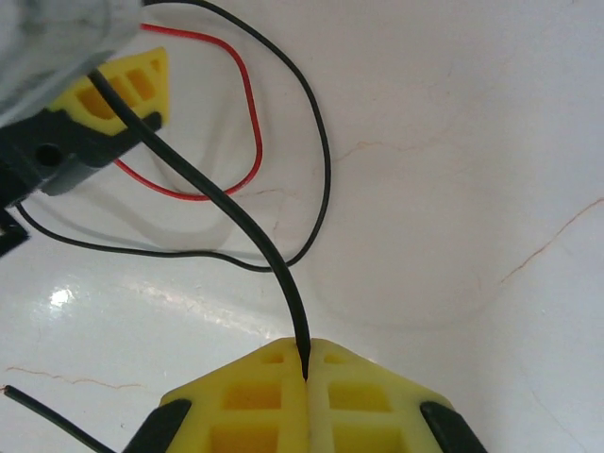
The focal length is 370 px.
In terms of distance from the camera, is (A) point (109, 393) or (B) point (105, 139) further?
(A) point (109, 393)

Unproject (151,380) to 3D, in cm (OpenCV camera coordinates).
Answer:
(-9.3, 9.6, 23.0)

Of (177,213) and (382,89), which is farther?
(177,213)

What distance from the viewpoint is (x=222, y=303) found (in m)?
0.216

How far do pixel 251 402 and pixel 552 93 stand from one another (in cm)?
19.6

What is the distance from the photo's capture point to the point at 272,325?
21.4cm

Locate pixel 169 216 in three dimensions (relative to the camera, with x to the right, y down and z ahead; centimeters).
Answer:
(-7.6, -0.6, 21.4)

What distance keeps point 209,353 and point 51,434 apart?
131mm

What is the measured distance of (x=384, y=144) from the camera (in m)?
0.193

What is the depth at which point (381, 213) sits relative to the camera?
0.197 meters

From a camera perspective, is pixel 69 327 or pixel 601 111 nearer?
pixel 601 111

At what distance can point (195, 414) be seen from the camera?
60 millimetres

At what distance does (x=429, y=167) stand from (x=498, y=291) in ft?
0.245

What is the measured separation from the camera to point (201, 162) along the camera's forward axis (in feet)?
0.681

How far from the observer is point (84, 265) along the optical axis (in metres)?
0.226

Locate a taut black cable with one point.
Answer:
(216, 198)

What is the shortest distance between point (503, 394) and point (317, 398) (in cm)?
18.4

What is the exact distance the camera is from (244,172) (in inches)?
8.06
